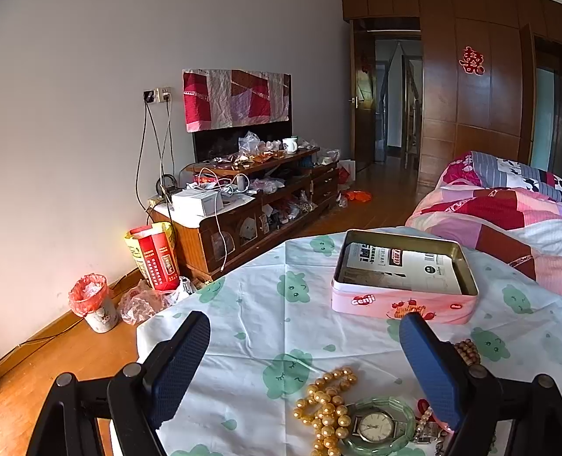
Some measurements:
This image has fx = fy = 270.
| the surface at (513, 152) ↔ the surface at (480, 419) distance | 3325 mm |
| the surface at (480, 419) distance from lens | 42 mm |
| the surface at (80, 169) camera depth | 1050 mm |
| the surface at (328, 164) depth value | 1998 mm |
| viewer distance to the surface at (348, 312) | 334 mm |
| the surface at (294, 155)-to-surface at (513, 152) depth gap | 419 mm |
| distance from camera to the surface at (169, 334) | 304 mm |
